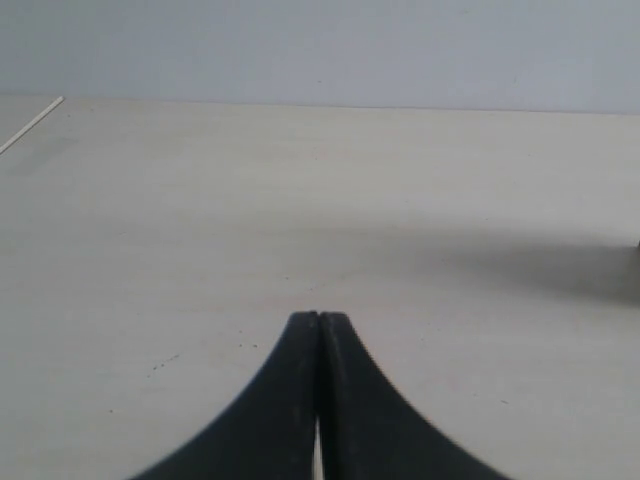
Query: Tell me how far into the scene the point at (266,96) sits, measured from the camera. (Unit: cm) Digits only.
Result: 67.1
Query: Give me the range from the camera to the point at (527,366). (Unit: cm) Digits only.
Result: 32.7
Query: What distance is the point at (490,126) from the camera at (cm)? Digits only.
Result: 62.3
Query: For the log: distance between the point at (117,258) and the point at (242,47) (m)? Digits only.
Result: 0.344
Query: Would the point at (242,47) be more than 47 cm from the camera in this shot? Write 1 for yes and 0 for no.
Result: 1
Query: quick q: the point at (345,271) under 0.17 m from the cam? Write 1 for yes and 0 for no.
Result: 0
